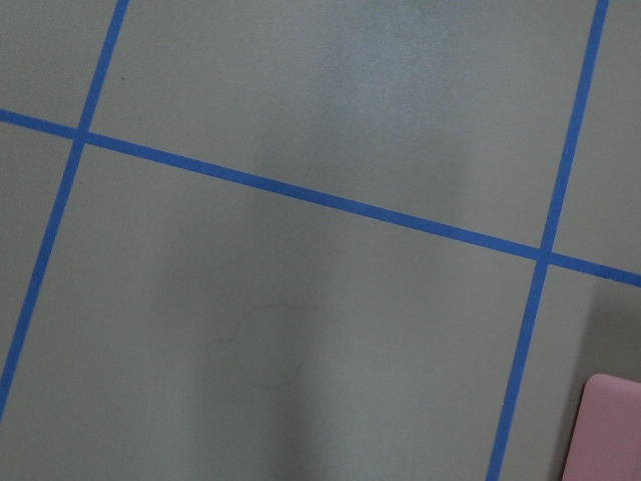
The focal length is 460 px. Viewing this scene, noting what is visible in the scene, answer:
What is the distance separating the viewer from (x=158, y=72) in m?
0.396

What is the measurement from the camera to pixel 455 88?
15.41 inches

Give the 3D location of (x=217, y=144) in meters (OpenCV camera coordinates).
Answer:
(-0.088, -0.080, 0.391)

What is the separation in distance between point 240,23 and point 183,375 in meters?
0.300

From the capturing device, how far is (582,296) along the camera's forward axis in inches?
14.88

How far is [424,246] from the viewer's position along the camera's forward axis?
0.383m

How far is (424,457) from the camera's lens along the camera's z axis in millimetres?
372

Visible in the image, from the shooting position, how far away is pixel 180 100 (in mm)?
394

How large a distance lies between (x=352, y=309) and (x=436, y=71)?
0.213 m

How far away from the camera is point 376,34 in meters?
0.396

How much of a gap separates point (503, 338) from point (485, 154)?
0.152m

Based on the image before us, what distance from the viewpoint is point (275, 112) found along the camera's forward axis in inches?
15.44

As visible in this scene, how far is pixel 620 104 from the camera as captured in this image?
38.8 centimetres

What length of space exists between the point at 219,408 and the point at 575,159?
14.09 inches

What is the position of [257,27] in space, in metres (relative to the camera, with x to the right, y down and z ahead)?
(-0.055, -0.182, 0.398)

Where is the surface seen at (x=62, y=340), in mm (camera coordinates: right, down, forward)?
(-214, 83, 381)

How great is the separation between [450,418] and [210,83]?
341 mm

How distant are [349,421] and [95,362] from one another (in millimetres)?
213
